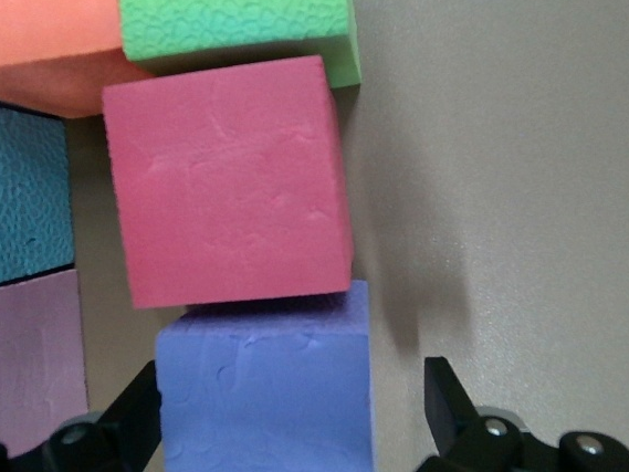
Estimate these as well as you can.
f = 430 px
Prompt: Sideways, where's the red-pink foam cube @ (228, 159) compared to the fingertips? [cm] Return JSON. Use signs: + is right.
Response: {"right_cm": -1.4}

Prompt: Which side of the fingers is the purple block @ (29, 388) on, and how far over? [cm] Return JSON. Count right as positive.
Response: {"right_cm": -9.6}

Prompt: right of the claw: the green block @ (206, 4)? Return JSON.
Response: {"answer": false}

